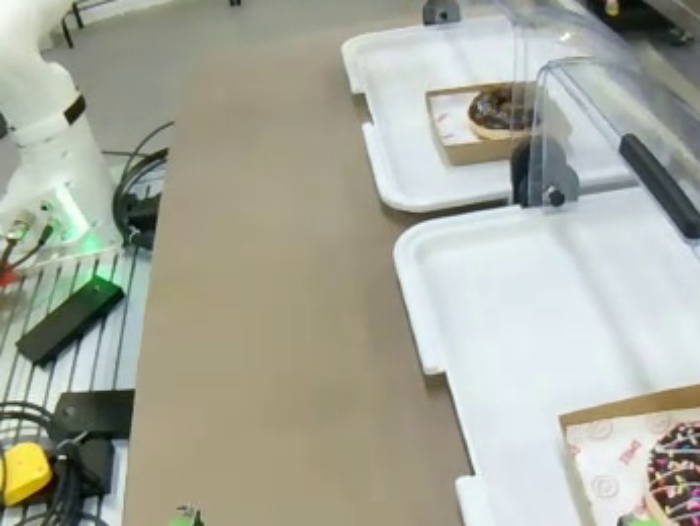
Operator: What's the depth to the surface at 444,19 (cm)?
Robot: 104 cm
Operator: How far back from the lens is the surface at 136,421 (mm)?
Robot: 573 mm
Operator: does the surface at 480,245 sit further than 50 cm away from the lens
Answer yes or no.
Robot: Yes
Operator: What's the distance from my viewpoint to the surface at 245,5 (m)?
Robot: 3.87 m
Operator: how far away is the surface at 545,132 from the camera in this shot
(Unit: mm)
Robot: 629 mm
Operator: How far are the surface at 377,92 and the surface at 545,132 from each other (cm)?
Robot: 35 cm
